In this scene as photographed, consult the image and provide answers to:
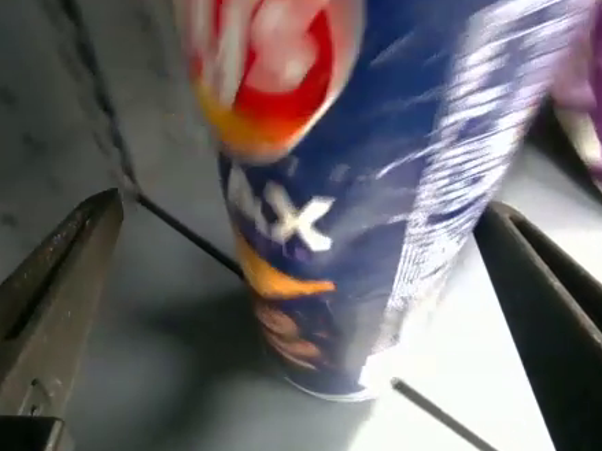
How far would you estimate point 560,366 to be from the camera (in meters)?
0.092

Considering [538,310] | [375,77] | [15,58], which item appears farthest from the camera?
[15,58]

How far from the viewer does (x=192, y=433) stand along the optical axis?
17.3 cm

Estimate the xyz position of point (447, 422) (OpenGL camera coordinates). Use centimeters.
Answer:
(5.8, -7.9, -18.4)

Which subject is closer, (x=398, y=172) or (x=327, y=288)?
(x=398, y=172)

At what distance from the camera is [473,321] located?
0.210 meters

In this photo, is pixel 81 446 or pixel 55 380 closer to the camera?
pixel 55 380

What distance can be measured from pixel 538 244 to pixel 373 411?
4.40 inches

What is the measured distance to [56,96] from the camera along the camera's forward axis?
16.4 centimetres

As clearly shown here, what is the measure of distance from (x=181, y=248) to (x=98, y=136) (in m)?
0.066

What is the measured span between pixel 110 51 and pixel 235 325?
12.8 cm

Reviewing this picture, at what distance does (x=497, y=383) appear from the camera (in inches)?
7.68

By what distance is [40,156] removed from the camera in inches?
6.71

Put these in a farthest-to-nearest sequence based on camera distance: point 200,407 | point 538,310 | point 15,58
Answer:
1. point 200,407
2. point 15,58
3. point 538,310

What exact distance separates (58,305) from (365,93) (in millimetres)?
66

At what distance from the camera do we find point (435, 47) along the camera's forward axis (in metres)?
0.061

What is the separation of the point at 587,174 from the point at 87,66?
0.267 m

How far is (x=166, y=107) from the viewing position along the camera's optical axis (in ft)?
0.746

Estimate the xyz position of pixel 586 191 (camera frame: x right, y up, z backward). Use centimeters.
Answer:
(15.6, 1.9, -26.5)

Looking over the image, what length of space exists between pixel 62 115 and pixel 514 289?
6.55 inches

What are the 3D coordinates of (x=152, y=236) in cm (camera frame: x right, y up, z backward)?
(-7.5, -0.6, -22.3)

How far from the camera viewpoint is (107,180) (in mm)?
214
